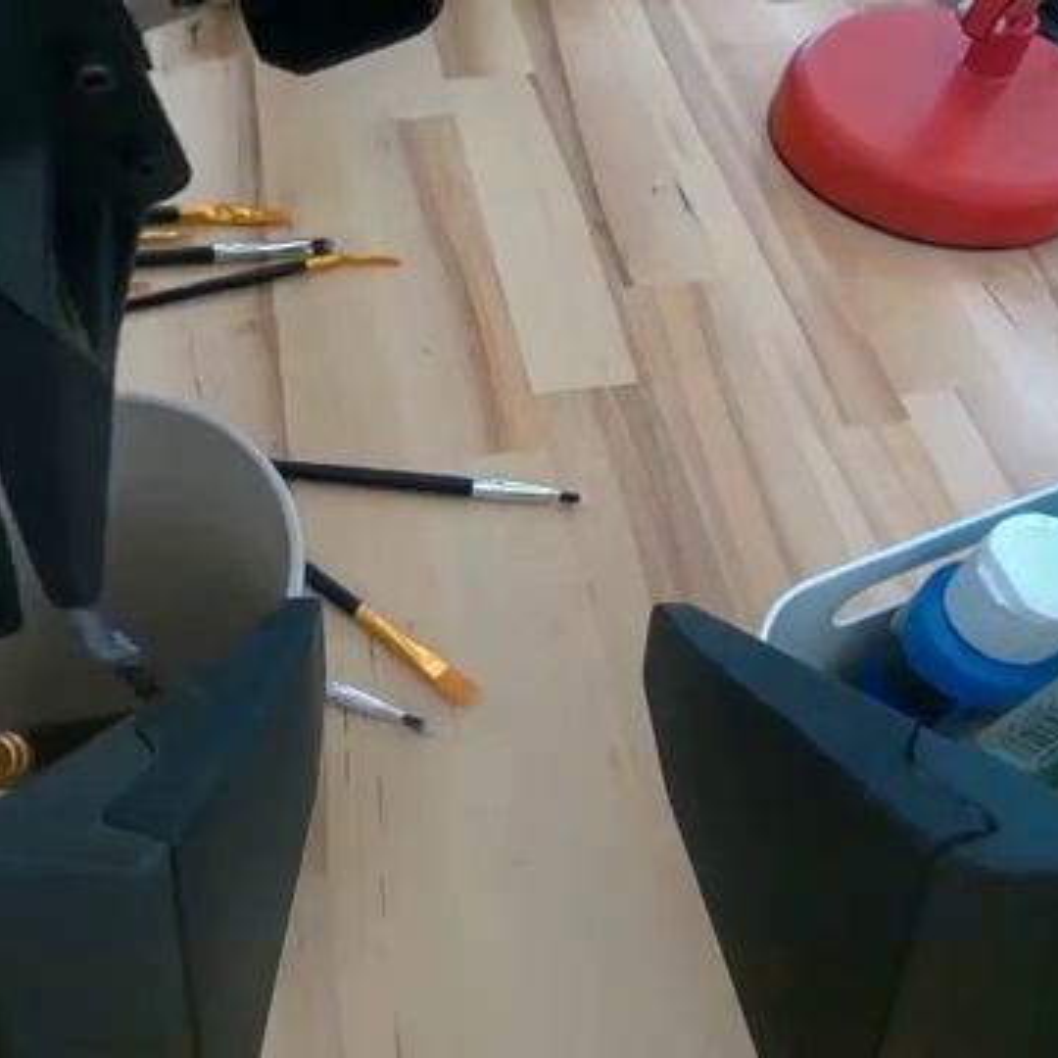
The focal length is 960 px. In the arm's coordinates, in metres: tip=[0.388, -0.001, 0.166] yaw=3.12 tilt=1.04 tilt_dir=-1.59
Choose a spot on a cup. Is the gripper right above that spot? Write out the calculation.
Cup: at (204, 548)
Spot straight below the gripper: (451, 1029)
Gap right in the picture ~ -0.058 m
Gap up in the picture ~ 0.082 m
Picture right, in the arm's axes = (cos(yaw), sin(yaw)) = (cos(3.12), sin(3.12)) = (-1.000, 0.022)
Picture up, in the arm's axes = (-sin(yaw), cos(yaw)) = (-0.022, -1.000)
Move = gap right * picture right + gap up * picture up = -0.058 * (-1.000, 0.022) + 0.082 * (-0.022, -1.000) = (0.056, -0.083) m
Goal = tip + move = (0.388, -0.001) + (0.056, -0.083) = (0.444, -0.084) m
Length of the move = sqrt(0.056**2 + (-0.083)**2) = 0.100 m
Lined up (within 0.02 m)? 0.100 >= 0.02, so no
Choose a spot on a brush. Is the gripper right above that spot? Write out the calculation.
Brush: at (454, 686)
Spot straight below the gripper: (451, 1029)
Gap right in the picture ~ 0.003 m
Gap up in the picture ~ 0.093 m
Picture right, in the arm's axes = (cos(yaw), sin(yaw)) = (cos(3.12), sin(3.12)) = (-1.000, 0.022)
Picture up, in the arm's axes = (-sin(yaw), cos(yaw)) = (-0.022, -1.000)
Move = gap right * picture right + gap up * picture up = 0.003 * (-1.000, 0.022) + 0.093 * (-0.022, -1.000) = (-0.005, -0.093) m
Goal = tip + move = (0.388, -0.001) + (-0.005, -0.093) = (0.383, -0.094) m
Length of the move = sqrt((-0.005)**2 + (-0.093)**2) = 0.093 m
Lined up (within 0.02 m)? 0.093 >= 0.02, so no
